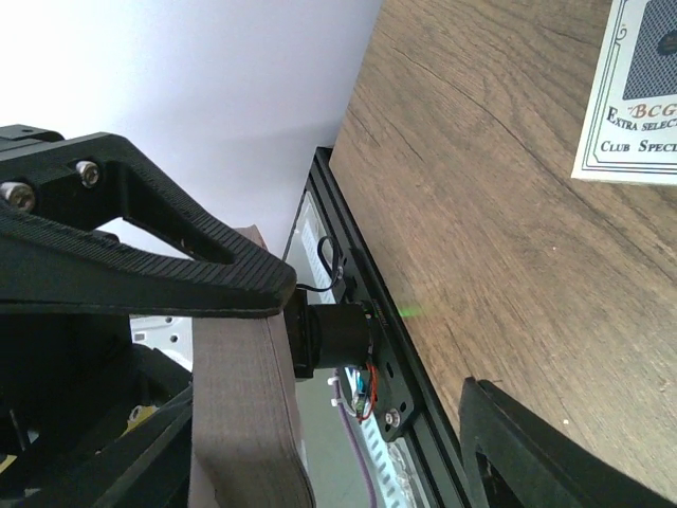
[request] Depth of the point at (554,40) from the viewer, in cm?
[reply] approximately 23.8 centimeters
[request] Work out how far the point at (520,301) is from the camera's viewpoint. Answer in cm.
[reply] approximately 25.3 centimeters
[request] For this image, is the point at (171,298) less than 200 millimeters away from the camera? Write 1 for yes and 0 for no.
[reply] 1
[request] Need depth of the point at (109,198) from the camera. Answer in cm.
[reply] approximately 11.6 centimeters
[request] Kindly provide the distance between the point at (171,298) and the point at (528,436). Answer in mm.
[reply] approximately 73 millimeters
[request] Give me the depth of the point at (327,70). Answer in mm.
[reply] approximately 527 millimeters
